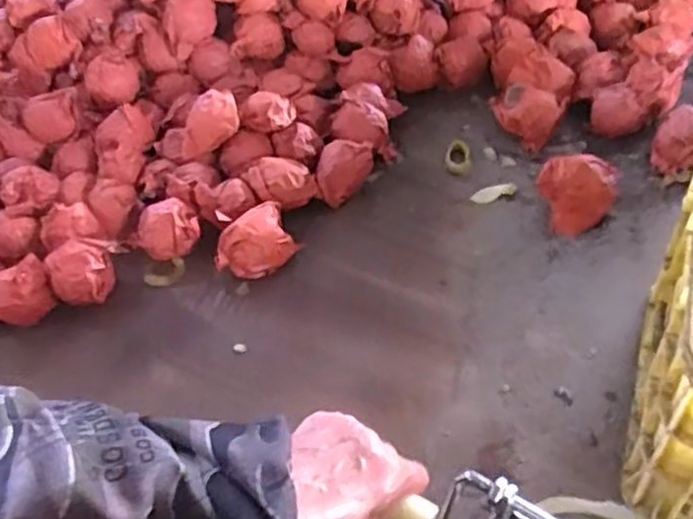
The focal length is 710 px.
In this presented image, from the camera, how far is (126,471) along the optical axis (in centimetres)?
39.1

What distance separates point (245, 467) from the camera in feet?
1.341

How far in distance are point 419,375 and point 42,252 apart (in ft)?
1.927

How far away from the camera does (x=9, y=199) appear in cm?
106.9

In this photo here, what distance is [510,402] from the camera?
0.882m

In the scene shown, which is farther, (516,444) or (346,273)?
(346,273)

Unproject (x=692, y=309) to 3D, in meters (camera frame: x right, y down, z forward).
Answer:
(0.295, 0.042, 0.603)

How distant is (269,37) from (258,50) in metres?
0.033

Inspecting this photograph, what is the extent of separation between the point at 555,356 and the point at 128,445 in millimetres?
657

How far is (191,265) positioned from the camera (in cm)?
107.2

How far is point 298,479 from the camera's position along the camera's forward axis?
0.461 m

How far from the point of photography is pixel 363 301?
1.005 metres

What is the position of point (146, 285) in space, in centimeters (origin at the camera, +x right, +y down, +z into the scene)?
(-30.2, 3.9, 106.7)

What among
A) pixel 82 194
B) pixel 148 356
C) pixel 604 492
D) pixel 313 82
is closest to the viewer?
pixel 604 492

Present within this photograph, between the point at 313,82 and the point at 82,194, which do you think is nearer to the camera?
the point at 82,194

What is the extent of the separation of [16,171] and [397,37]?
65.6 centimetres

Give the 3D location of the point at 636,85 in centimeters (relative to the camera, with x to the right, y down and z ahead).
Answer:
(45.9, -27.6, 112.1)

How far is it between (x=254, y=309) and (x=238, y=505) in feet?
2.006

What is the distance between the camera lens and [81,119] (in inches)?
46.33

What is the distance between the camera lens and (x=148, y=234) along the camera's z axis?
106.0 centimetres

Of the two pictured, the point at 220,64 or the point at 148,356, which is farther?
the point at 220,64

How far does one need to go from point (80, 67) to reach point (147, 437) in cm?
104.2

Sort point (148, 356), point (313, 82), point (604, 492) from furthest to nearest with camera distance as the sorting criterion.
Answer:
point (313, 82) → point (148, 356) → point (604, 492)
